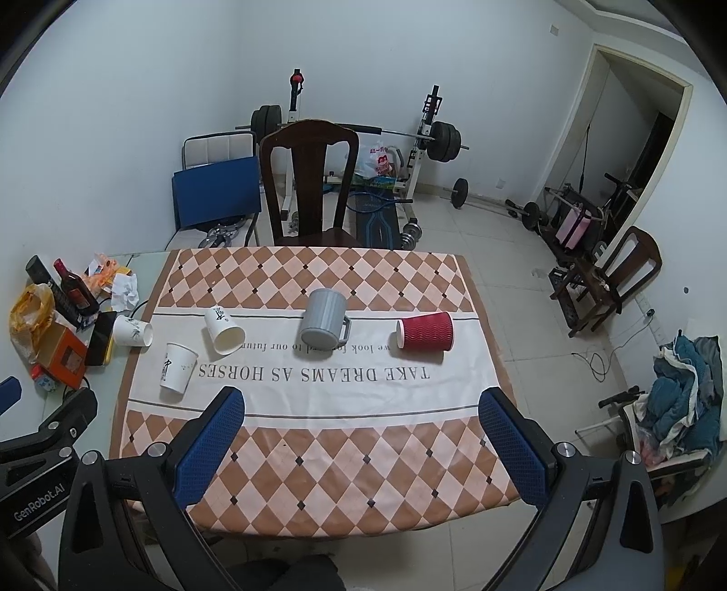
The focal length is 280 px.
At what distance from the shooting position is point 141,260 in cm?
63.6

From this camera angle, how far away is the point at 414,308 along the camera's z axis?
25.73 inches

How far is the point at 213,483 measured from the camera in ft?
1.196

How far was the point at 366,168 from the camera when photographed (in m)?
1.837

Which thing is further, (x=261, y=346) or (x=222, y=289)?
(x=222, y=289)

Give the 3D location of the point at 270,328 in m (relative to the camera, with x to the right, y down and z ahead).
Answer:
(-0.191, 0.044, 0.570)

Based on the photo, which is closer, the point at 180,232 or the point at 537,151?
the point at 180,232

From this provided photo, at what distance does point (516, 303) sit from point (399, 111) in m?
1.721

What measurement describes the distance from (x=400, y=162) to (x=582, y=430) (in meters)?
2.355

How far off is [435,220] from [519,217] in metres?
1.163

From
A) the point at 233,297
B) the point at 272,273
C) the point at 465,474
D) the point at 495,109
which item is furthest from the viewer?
the point at 495,109

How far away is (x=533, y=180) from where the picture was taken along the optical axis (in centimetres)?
230.9

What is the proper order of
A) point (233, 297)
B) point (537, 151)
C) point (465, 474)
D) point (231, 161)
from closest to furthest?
1. point (465, 474)
2. point (233, 297)
3. point (231, 161)
4. point (537, 151)

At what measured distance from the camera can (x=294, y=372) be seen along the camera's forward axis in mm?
519

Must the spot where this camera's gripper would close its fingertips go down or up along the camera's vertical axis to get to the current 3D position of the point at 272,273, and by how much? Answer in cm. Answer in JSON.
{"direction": "up", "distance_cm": 12.1}

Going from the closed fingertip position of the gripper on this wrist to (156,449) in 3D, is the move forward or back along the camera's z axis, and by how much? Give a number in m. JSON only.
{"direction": "back", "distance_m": 0.066}

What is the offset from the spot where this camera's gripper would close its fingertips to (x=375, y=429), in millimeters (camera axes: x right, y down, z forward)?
(25, 183, 343)

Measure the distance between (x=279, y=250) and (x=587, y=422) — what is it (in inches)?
75.56

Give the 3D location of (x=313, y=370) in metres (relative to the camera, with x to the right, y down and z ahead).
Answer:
(-0.091, 0.121, 0.529)

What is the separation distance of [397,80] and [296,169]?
1403mm

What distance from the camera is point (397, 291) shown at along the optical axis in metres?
0.680

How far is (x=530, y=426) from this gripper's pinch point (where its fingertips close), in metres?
0.078

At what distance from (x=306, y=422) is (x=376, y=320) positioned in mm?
270

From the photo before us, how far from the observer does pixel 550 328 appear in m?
1.636

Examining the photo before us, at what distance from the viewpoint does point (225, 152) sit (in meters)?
1.091

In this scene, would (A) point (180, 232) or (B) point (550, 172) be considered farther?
(B) point (550, 172)

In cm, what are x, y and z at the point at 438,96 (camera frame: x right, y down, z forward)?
(62.0, -168.3, 168.9)
